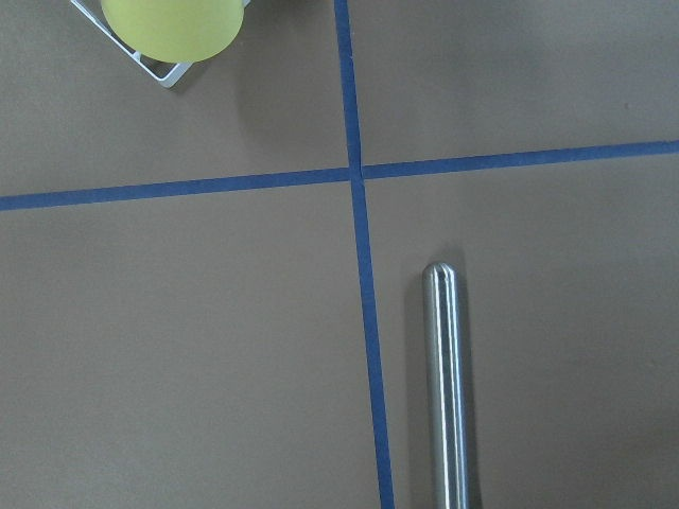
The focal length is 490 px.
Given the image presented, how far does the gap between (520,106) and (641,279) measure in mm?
157

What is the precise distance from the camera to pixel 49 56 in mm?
351

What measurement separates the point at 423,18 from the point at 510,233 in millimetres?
170

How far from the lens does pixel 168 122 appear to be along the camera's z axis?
0.354m

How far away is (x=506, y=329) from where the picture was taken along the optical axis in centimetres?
36.2

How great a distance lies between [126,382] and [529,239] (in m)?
0.310

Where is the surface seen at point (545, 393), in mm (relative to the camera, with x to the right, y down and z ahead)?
(151, 101, 363)

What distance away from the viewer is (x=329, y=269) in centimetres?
35.8

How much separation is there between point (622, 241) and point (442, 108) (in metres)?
0.166

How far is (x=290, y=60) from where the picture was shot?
1.173ft

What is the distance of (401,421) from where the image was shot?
1.175 ft

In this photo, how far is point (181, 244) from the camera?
1.161ft

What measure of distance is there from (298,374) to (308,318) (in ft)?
0.135

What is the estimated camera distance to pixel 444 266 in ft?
1.137

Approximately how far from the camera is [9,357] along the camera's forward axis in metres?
0.349

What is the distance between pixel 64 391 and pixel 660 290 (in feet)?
1.447

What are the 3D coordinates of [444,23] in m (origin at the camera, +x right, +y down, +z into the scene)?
(0.076, -0.172, 0.362)

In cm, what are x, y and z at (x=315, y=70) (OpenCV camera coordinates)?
(-1.8, -13.6, 35.8)
